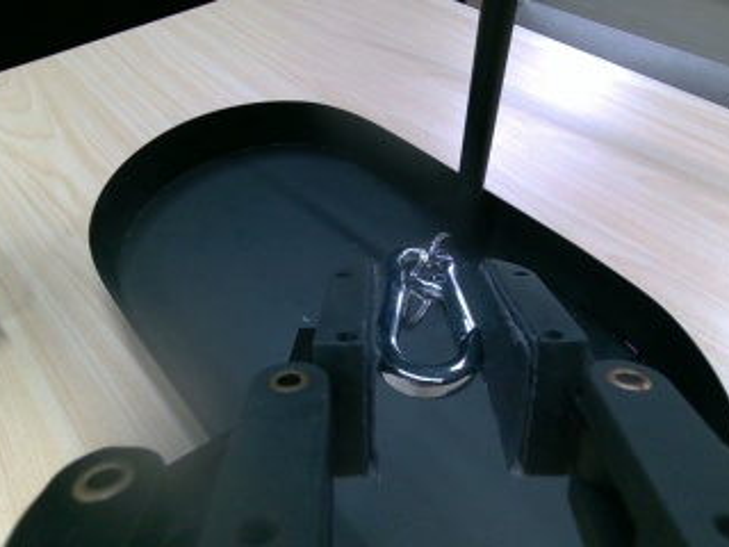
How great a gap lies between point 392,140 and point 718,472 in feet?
0.75

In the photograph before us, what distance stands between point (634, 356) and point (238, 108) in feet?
0.79

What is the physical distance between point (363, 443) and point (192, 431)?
0.14 metres

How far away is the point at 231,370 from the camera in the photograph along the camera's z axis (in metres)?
0.21

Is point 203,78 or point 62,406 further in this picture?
point 203,78

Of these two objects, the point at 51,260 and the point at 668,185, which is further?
the point at 668,185

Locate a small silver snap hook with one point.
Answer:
(427, 331)

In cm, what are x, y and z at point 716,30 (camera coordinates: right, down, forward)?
(86.0, -59.3, 116.5)

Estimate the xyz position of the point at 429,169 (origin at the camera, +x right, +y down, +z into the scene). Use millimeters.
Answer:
(33, -52, 249)

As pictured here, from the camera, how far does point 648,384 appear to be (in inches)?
2.63

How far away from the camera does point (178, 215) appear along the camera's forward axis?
270mm

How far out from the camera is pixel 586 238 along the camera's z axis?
0.827 feet

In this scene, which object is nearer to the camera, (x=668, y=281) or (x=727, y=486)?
(x=727, y=486)

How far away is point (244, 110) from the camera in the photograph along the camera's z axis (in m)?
0.29

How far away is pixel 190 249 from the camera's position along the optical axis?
0.830ft

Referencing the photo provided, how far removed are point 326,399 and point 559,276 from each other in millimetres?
178

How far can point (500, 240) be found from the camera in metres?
0.24

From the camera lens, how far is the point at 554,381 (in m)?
0.07
